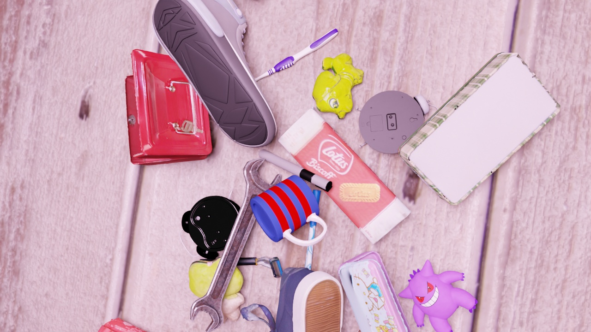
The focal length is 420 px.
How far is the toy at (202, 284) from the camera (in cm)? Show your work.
Opposite edges: (193, 262), (236, 320)
True size ≈ 11.6 cm
Size in the image = √((236 − 193)² + (320 − 262)²) = 72 px
Distance from the camera = focal length × true size ÷ size in the image = 420 × 11.6 ÷ 72 = 67.7 cm
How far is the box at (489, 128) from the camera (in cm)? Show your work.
Opposite edges: (423, 180), (534, 74)
True size ≈ 21.6 cm
Size in the image = √((534 − 423)² + (180 − 74)²) = 153 px
Distance from the camera = focal length × true size ÷ size in the image = 420 × 21.6 ÷ 153 = 59.3 cm
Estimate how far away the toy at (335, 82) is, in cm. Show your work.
Opposite edges: (346, 53), (324, 112)
True size ≈ 9.8 cm
Size in the image = √((346 − 324)² + (112 − 53)²) = 63 px
Distance from the camera = focal length × true size ÷ size in the image = 420 × 9.8 ÷ 63 = 65.3 cm
